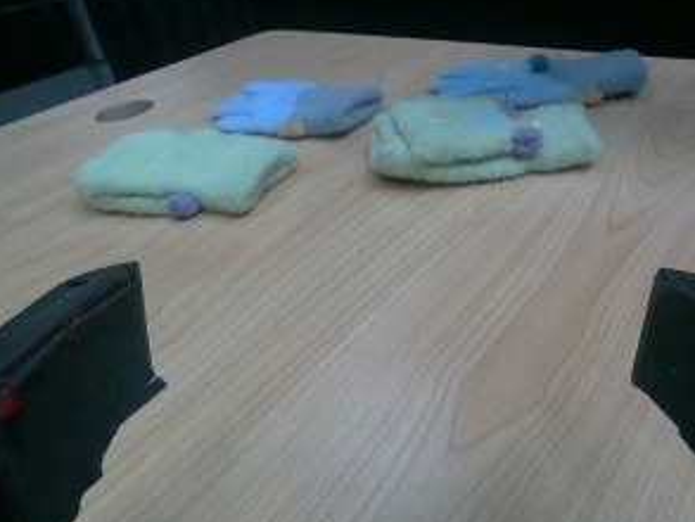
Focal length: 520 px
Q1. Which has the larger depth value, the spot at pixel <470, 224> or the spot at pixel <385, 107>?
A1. Farther: the spot at pixel <385, 107>

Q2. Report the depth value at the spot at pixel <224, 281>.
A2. Estimated at 22.1cm.

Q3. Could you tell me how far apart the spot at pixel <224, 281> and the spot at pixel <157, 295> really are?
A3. Estimated: 2.9cm.

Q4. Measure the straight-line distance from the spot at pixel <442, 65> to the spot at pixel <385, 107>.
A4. Around 10.0cm.

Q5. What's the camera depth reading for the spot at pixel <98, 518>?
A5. About 13.8cm.

